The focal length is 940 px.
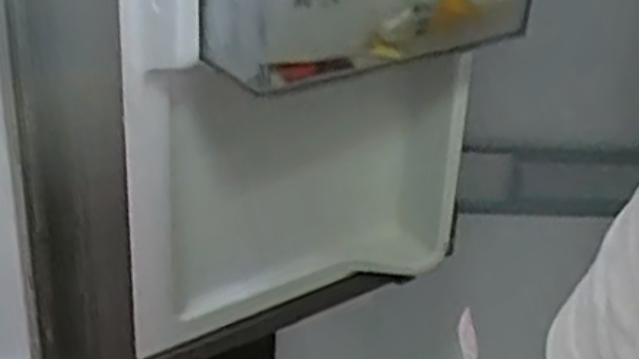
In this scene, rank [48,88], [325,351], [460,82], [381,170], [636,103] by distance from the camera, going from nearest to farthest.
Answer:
[48,88], [460,82], [381,170], [636,103], [325,351]

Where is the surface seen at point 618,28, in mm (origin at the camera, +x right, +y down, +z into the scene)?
(280, -142, 860)

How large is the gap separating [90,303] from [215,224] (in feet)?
0.363

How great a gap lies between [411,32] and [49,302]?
1.092 ft

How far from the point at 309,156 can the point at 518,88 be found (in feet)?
0.793

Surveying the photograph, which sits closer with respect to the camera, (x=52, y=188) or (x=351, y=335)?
(x=52, y=188)

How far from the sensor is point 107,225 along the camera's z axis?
0.701m

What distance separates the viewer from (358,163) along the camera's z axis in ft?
2.595

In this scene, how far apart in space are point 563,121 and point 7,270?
0.542 meters

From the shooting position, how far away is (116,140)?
2.080 feet

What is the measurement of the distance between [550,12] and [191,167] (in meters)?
0.347

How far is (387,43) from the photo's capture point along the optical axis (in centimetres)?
58.1

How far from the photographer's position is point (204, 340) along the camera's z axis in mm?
739

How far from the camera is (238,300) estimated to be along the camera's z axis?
0.740m

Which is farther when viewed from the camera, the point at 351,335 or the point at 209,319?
the point at 351,335

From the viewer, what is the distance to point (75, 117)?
607 mm

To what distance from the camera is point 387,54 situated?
587mm

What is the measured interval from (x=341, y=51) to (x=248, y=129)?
0.519 ft

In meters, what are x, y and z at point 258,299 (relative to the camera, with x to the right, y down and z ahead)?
(-0.048, 0.095, 0.753)

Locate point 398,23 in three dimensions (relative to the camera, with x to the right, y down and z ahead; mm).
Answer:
(49, -97, 575)

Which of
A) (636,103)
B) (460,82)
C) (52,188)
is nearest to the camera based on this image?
(52,188)

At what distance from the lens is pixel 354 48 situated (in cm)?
56.3

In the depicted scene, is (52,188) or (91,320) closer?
(52,188)
